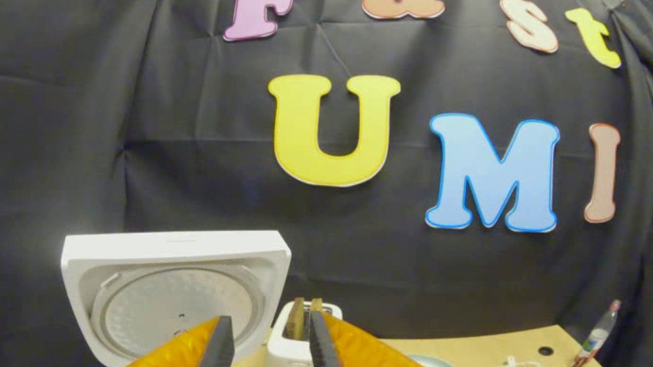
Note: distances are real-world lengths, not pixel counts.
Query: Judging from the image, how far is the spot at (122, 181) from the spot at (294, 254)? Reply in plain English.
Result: The spot at (294, 254) lies at a distance from the spot at (122, 181) of about 61.7 centimetres.
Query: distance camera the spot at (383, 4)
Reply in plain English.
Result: The camera sees the spot at (383, 4) at a depth of 75.3 centimetres.
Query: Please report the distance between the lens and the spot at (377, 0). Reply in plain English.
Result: The distance between the lens and the spot at (377, 0) is 75.6 centimetres.
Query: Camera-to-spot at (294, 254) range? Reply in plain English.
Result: The estimated depth of the spot at (294, 254) from the camera is 76.0 centimetres.
